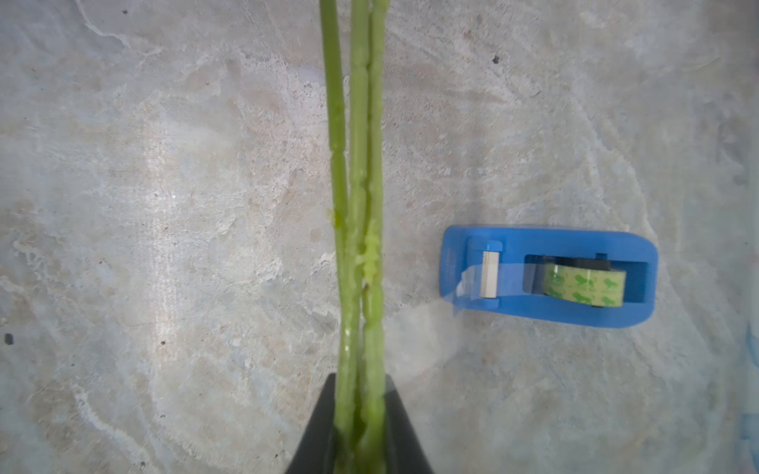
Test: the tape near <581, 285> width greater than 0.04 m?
no
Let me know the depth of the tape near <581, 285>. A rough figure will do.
about 0.15 m
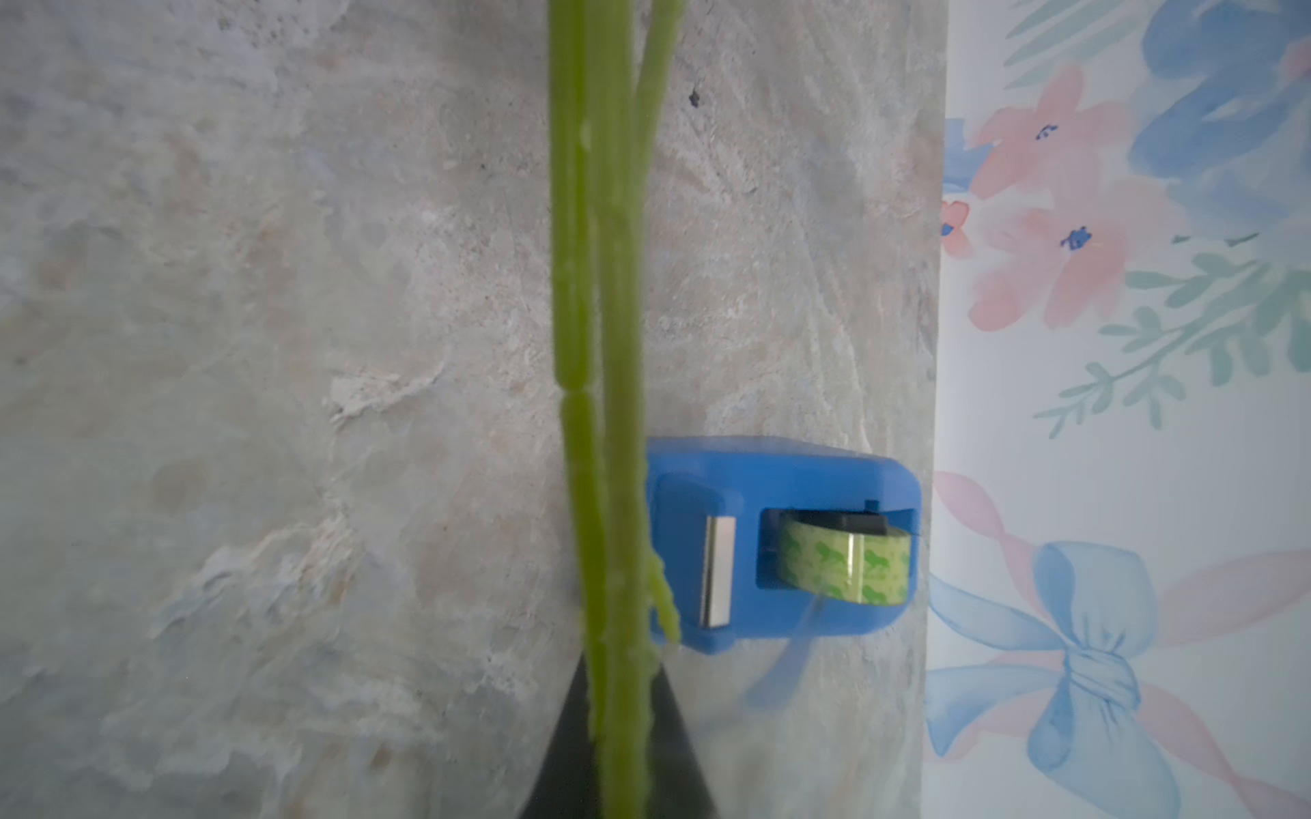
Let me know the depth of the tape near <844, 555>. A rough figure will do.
about 0.13 m
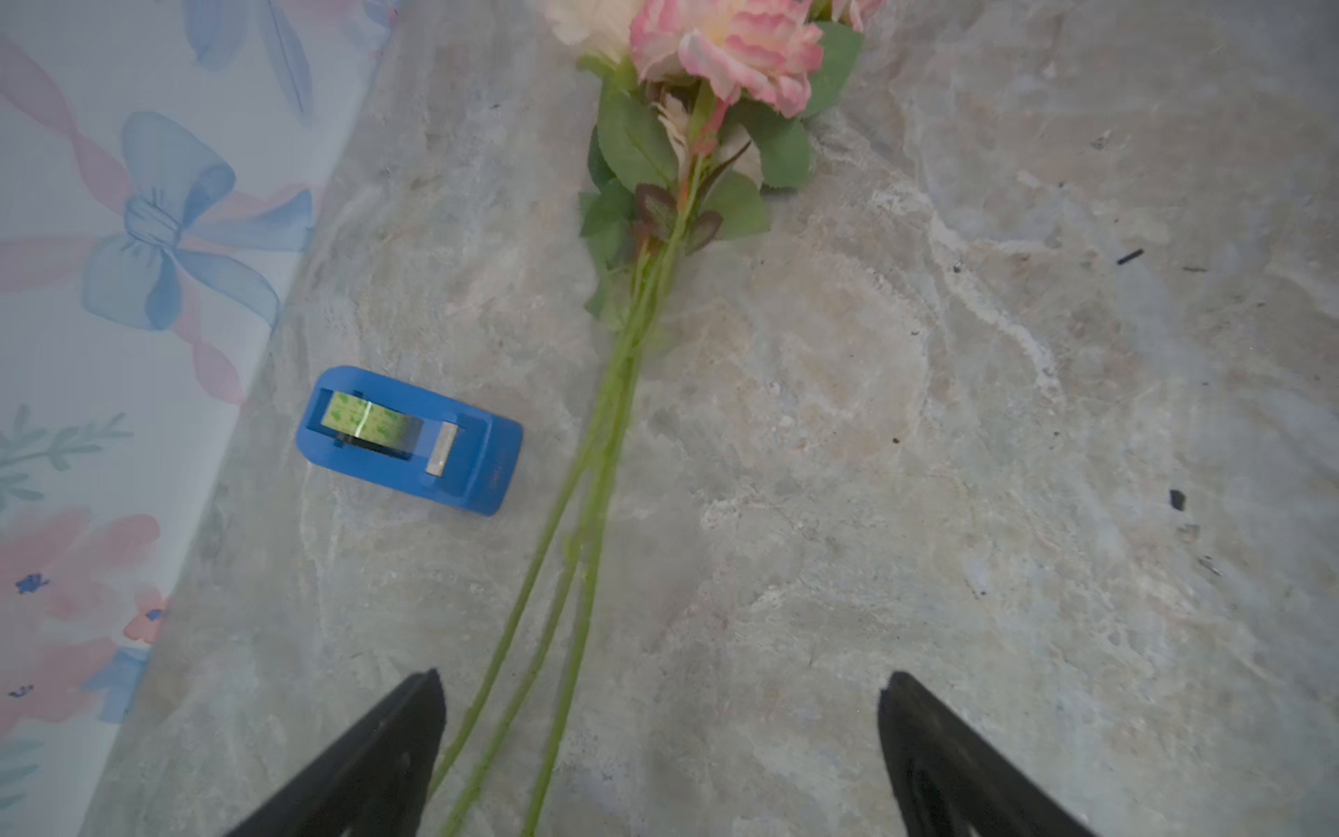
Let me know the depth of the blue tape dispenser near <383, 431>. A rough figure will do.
about 0.25 m
